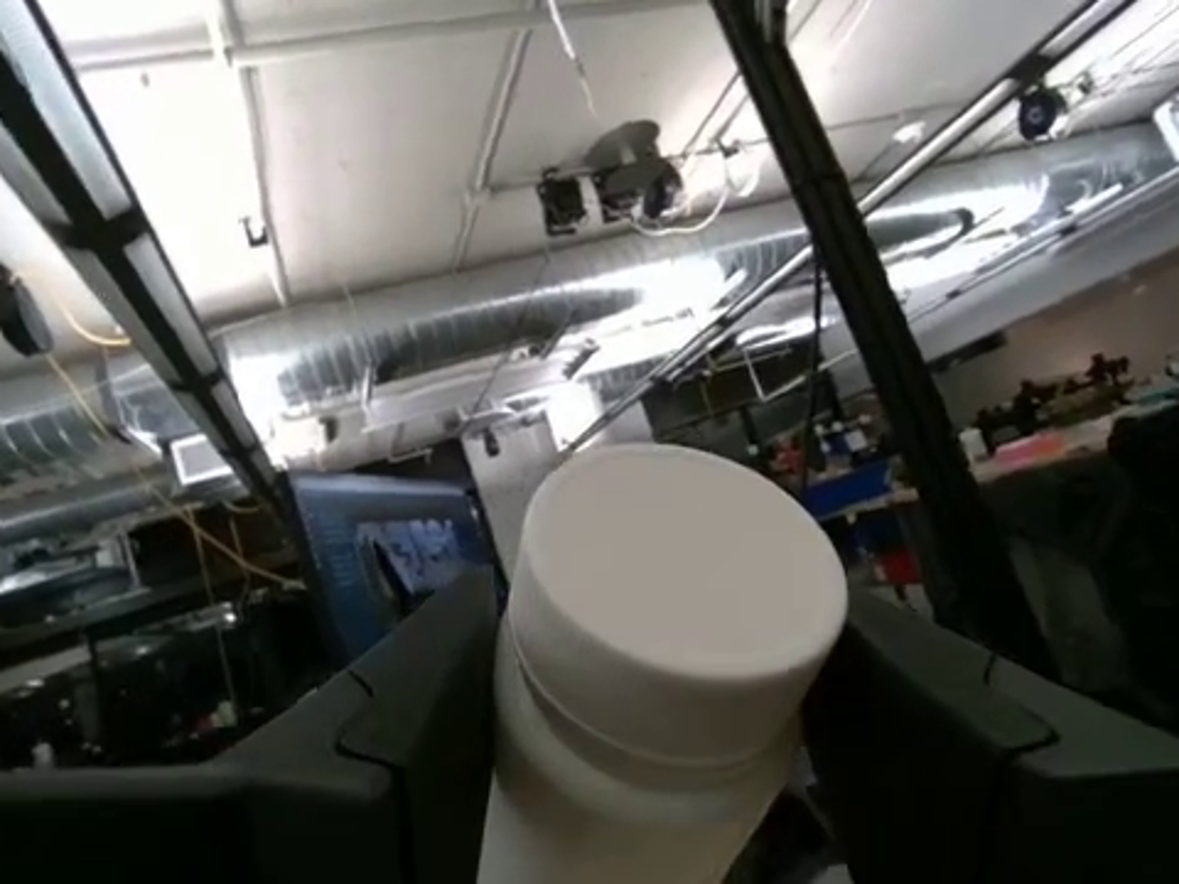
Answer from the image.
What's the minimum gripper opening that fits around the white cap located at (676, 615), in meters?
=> Close to 0.034 m.
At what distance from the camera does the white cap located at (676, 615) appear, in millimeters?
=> Close to 82 mm.
